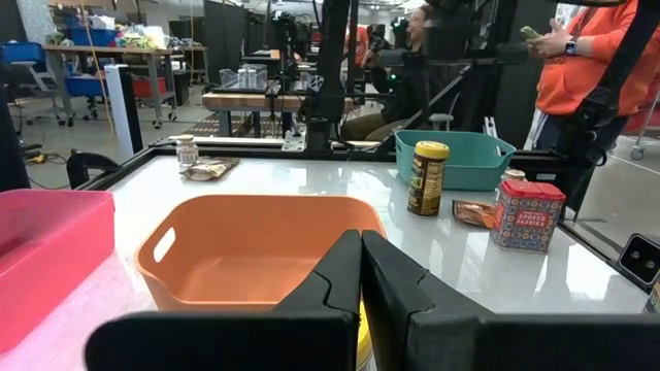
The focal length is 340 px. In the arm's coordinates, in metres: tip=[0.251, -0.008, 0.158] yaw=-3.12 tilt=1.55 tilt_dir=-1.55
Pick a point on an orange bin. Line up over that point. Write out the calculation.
Orange bin: at (248, 247)
Spot straight below the gripper: below the image
Gap right in the image: about -0.105 m
Gap up in the image: about 0.233 m
Image right, in the arm's axes = (cos(yaw), sin(yaw)) = (cos(-3.12), sin(-3.12)) = (-1.000, -0.022)
Image up, in the arm's axes = (-sin(yaw), cos(yaw)) = (0.022, -1.000)
Move = gap right * image right + gap up * image up = -0.105 * (-1.000, -0.022) + 0.233 * (0.022, -1.000) = (0.110, -0.231) m
Goal = tip + move = (0.251, -0.008) + (0.110, -0.231) = (0.361, -0.239) m
Length of the move = sqrt(0.110^2 + (-0.231)^2) = 0.256 m
Lined up before the move (within 0.02 m)? 0.256 >= 0.02, so no
